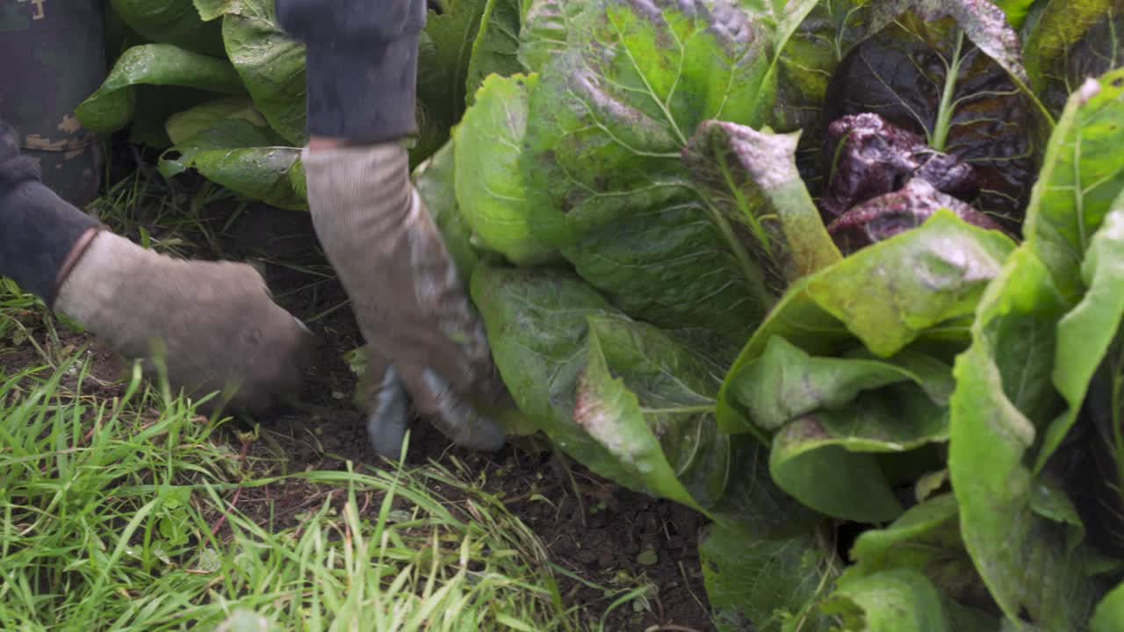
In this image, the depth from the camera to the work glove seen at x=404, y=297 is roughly 104 centimetres.
